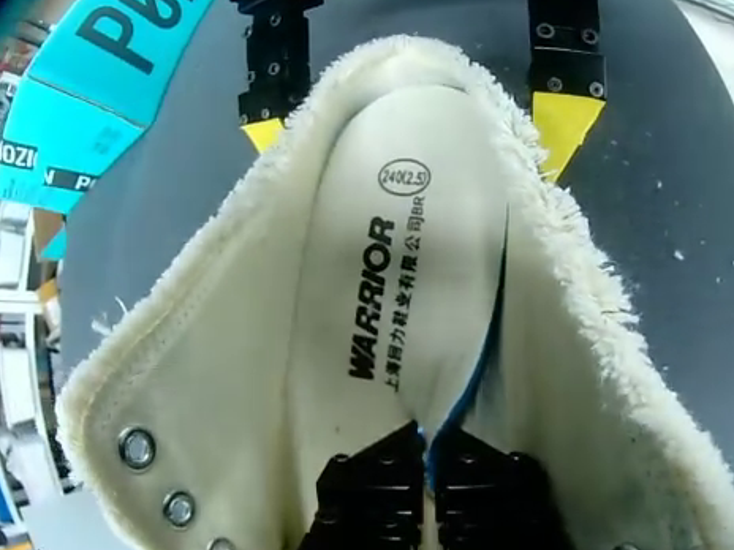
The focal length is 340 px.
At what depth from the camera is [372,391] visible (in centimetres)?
10.1

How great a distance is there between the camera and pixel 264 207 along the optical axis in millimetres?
85

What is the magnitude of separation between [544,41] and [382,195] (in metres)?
0.07

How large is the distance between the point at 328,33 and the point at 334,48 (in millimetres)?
18

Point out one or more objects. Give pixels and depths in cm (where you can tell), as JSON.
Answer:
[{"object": "shoe", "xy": [594, 392]}, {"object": "printed insole", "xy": [386, 285], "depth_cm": 9.8}]

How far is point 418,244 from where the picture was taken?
9.4cm

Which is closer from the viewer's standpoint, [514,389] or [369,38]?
[514,389]

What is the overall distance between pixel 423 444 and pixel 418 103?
105mm

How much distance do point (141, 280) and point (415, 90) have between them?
20.8 centimetres

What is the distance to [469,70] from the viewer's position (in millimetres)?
75

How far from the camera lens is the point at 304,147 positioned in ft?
0.30

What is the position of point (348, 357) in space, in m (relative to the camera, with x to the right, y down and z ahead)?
(-0.006, 0.026, 0.103)

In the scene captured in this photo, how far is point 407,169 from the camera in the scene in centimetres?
9.6

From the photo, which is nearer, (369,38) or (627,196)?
(627,196)

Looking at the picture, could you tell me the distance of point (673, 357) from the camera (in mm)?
80

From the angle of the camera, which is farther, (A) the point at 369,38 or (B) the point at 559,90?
(A) the point at 369,38

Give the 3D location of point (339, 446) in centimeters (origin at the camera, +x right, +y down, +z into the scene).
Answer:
(-1.1, 5.6, 10.1)

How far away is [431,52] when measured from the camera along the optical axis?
0.08 metres
